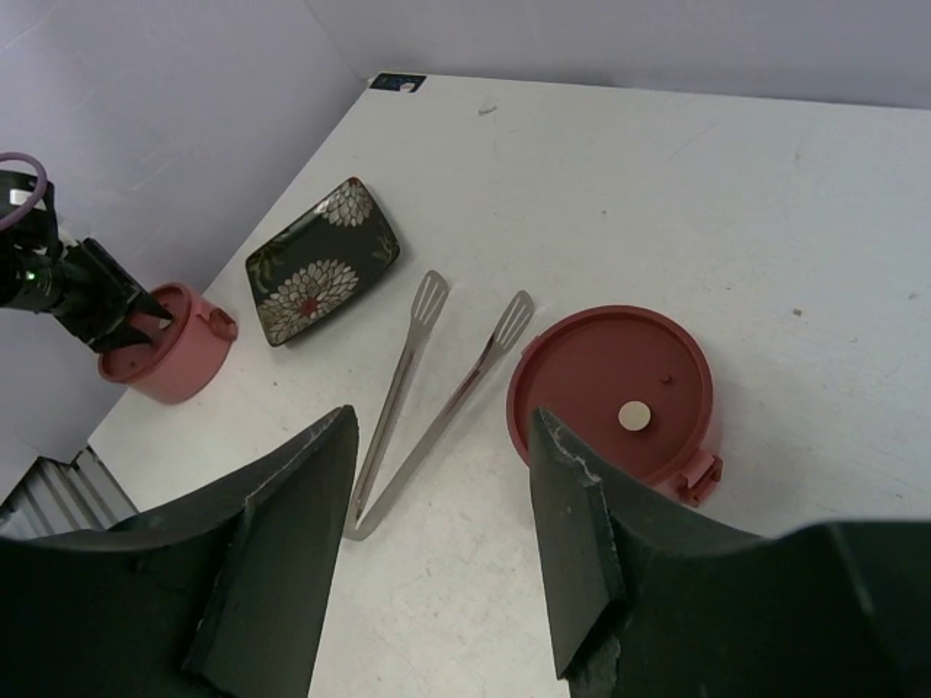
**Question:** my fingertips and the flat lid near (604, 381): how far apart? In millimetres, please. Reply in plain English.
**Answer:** 283 mm, roughly.

